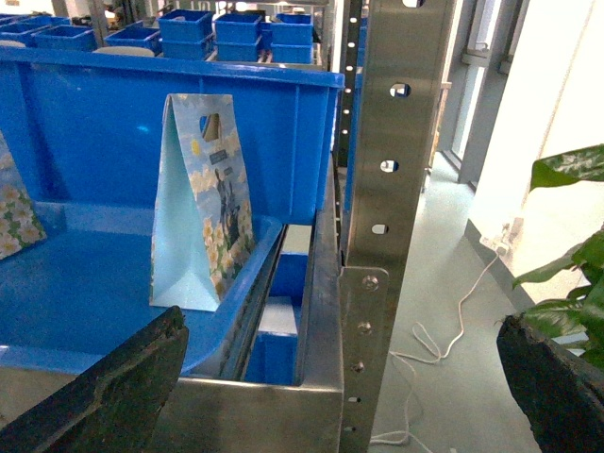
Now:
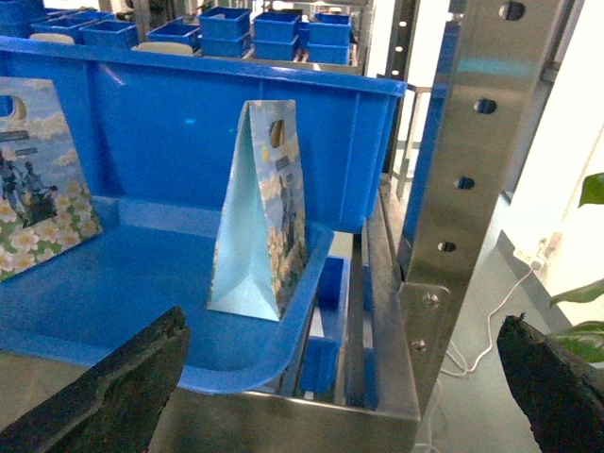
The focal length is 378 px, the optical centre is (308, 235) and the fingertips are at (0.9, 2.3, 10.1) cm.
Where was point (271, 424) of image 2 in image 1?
[204, 407]
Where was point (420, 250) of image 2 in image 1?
[356, 234]
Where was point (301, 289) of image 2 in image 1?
[240, 278]
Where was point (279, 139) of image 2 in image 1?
[217, 134]
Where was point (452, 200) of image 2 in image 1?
[380, 183]
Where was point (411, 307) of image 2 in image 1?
[352, 290]
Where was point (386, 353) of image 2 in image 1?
[317, 333]
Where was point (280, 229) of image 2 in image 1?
[219, 222]
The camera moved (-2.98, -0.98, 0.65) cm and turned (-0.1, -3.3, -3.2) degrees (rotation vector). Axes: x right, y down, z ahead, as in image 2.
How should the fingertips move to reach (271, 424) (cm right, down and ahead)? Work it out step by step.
Same point in image 1: (204, 407)
Lens distortion: small
Corrected for the turn = (204, 407) rotated by (0.1, 3.3, 3.2) degrees = (218, 398)
Disparity in x = 218 - 271 = -53 px
Pixels from centre = 218 - 308 = -90 px
Depth = (focal length * move right - pixels from centre * move ahead) / disparity = (378 * (-2.98) - (-90) * 0.65) / (-53) = (-1126.44 - (-58.5)) / (-53) = -1067.94 / (-53) = 20.1 cm
Right of the camera = (x - centre x) * depth / focal length = (271 - 308) * 20.1 / 378 = -2.0 cm
Down from the camera = (y - centre y) * depth / focal length = (424 - 235) * 20.1 / 378 = 10.1 cm
From the fingertips = (right, down, depth) - fingertips = (-2.0, 10.1, 20.1) - (0.9, 2.3, 10.1) = (-2.9, 7.8, 10.0) cm
Between the fingers? no
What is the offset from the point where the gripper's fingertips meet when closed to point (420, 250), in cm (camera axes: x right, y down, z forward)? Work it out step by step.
Same point in image 1: (356, 234)
Lens distortion: small
Corrected for the turn = (356, 234) rotated by (0.1, 3.3, 3.2) degrees = (378, 237)
Disparity in x = 378 - 420 = -42 px
Pixels from centre = 378 - 308 = 70 px
Depth = (focal length * move right - pixels from centre * move ahead) / disparity = (378 * (-2.98) - 70 * 0.65) / (-42) = (-1126.44 - 45.5) / (-42) = -1171.94 / (-42) = 27.9 cm
Right of the camera = (x - centre x) * depth / focal length = (420 - 308) * 27.9 / 378 = 8.3 cm
Down from the camera = (y - centre y) * depth / focal length = (250 - 235) * 27.9 / 378 = 1.1 cm
From the fingertips = (right, down, depth) - fingertips = (8.3, 1.1, 27.9) - (0.9, 2.3, 10.1) = (7.4, -1.2, 17.8) cm
Between the fingers? no
